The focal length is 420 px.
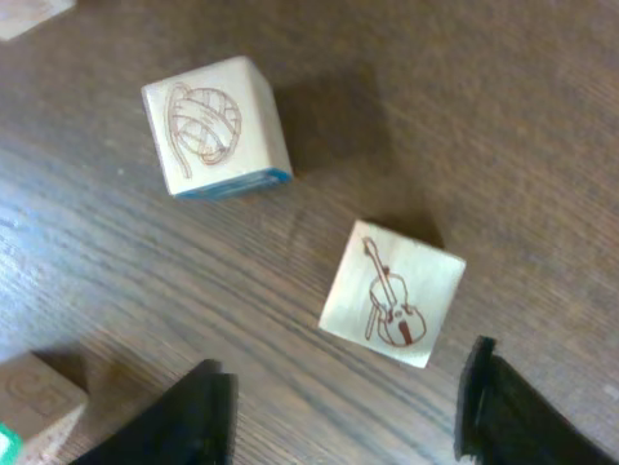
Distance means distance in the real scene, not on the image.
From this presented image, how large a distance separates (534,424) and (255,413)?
10.6cm

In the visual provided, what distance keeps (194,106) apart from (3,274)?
10.5cm

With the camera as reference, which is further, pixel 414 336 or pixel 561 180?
pixel 561 180

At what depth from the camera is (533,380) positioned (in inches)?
5.29

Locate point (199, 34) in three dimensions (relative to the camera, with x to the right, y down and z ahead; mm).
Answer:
(-37, -68, 143)

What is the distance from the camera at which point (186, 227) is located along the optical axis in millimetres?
147

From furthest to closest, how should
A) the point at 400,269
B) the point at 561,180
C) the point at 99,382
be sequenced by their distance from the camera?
the point at 99,382 > the point at 561,180 > the point at 400,269

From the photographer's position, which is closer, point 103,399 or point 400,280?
point 400,280

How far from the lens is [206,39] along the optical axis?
0.469 feet

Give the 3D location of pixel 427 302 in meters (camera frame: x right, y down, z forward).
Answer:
(0.031, 0.018, 0.108)

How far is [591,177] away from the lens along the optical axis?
0.129 metres

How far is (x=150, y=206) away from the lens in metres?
0.148

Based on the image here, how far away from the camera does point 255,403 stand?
14.7 cm

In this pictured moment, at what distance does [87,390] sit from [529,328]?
0.157m

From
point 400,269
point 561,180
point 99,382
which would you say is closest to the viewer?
point 400,269

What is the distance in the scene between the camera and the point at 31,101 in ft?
0.500

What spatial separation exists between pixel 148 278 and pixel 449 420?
114 millimetres

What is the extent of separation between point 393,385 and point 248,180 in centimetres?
8.3

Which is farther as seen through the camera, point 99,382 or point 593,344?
point 99,382

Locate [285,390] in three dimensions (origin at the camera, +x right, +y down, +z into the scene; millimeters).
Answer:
(-8, 55, 145)

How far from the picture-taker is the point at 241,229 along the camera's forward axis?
0.145 metres

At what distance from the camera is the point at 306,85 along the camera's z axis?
13.9 cm

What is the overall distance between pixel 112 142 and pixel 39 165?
29 mm
